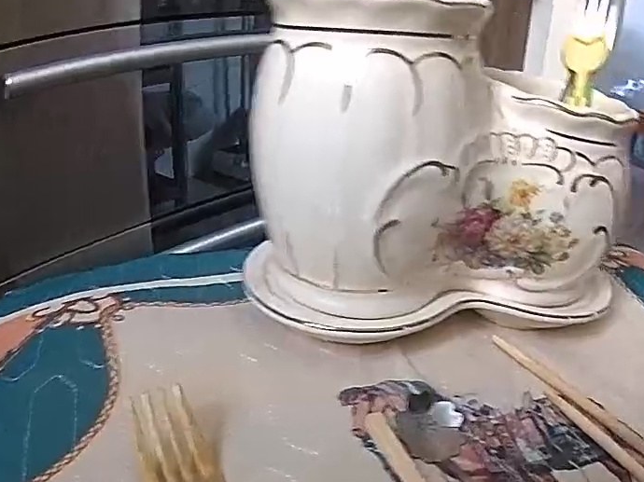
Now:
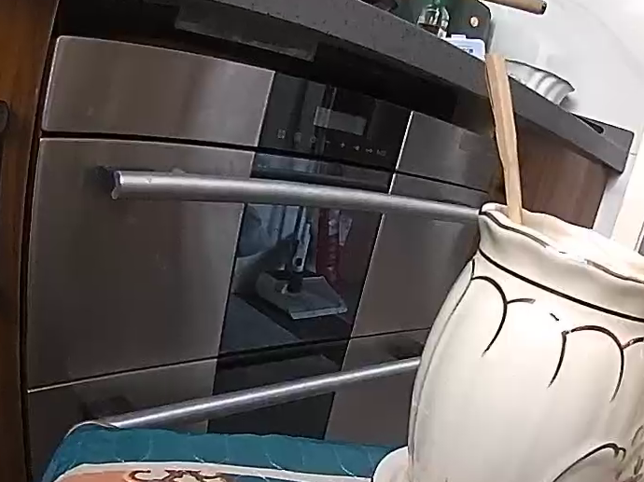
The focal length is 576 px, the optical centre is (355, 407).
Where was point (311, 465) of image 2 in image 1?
[201, 271]
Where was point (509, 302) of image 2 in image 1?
[293, 51]
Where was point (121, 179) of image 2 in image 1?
[9, 80]
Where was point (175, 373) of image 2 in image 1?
[111, 244]
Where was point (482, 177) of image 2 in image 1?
hidden
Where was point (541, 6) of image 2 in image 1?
out of view
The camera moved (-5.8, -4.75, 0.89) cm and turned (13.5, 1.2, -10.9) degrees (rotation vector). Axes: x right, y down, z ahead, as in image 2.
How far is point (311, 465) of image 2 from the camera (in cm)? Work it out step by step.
Match in image 1: (201, 271)
Lens distortion: too large to triangulate
Depth ≈ 29.6 cm
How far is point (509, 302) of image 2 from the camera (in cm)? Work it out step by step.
Match in image 1: (293, 51)
Lens distortion: too large to triangulate
Depth ≈ 19.0 cm
